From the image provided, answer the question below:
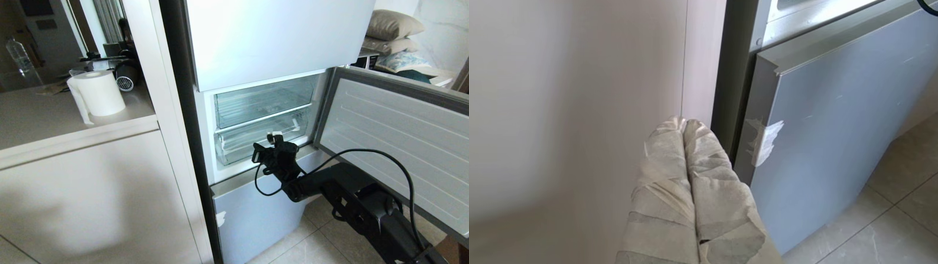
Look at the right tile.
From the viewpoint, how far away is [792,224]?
1.054 metres

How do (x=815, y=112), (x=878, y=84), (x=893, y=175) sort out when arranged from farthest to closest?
(x=893, y=175) → (x=878, y=84) → (x=815, y=112)

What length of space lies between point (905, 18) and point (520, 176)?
0.668m

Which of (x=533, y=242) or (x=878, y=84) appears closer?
(x=533, y=242)

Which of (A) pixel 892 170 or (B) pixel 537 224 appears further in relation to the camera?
(A) pixel 892 170

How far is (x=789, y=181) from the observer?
32.78 inches

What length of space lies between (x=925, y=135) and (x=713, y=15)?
143.0 cm

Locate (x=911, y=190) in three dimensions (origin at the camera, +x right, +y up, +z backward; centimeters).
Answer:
(72.4, -21.1, -147.4)

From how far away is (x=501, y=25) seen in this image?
34.1 centimetres

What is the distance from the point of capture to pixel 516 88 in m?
0.387

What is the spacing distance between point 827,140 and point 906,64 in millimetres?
225

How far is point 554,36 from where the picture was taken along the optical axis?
38.6cm

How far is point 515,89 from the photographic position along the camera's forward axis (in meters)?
0.388

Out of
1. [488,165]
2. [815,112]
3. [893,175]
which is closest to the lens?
[488,165]

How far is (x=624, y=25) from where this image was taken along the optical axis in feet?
1.437

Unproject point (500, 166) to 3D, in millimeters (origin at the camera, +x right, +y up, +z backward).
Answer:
(-238, -40, -426)

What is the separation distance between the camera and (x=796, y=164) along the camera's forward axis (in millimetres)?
800

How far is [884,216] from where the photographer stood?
138.3 cm

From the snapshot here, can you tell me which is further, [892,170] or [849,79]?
[892,170]

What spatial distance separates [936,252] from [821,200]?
52.2cm

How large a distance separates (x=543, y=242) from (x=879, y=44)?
2.095 ft

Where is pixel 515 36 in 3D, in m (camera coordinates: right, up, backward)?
(-0.181, 0.092, -0.357)

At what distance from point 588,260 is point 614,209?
12.9 centimetres
